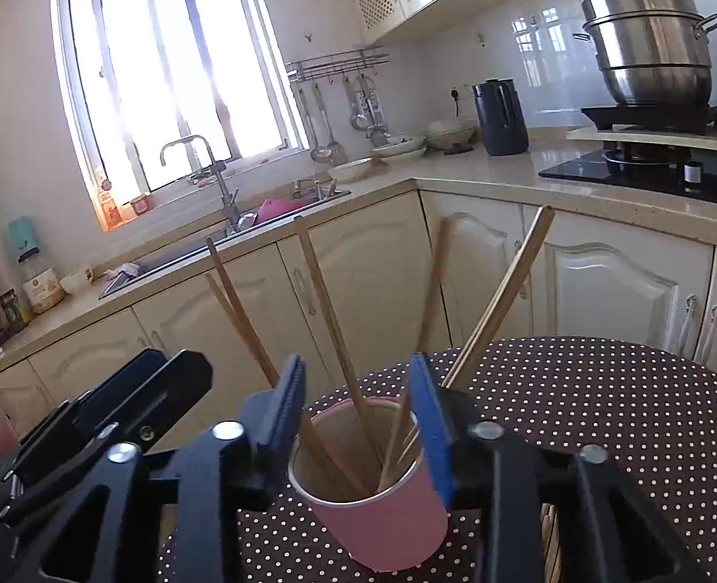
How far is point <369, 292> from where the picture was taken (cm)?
105.6 cm
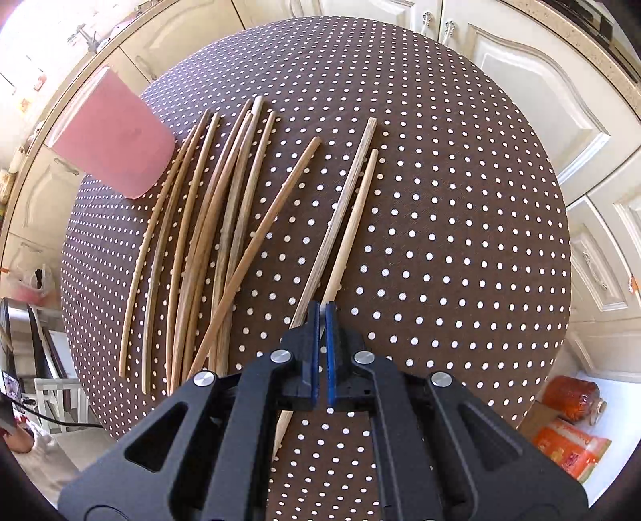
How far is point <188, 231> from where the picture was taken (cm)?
15.8 cm
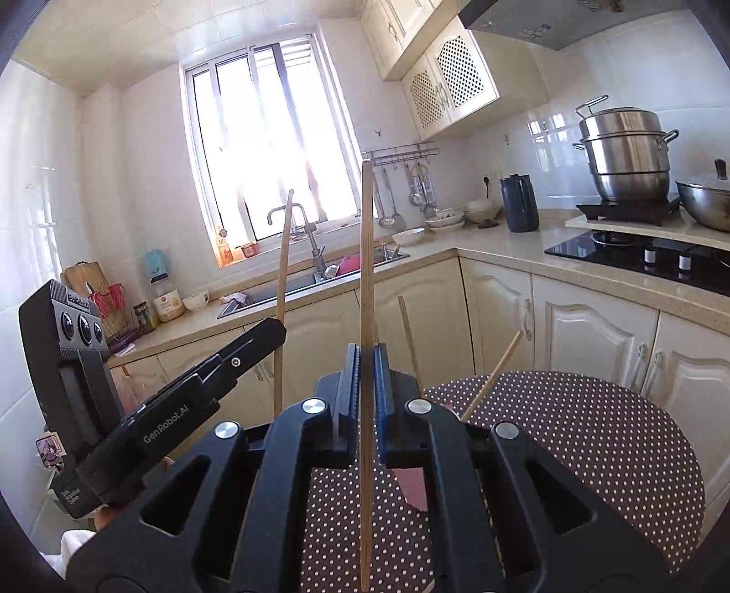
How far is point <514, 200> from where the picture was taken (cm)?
97.6 cm
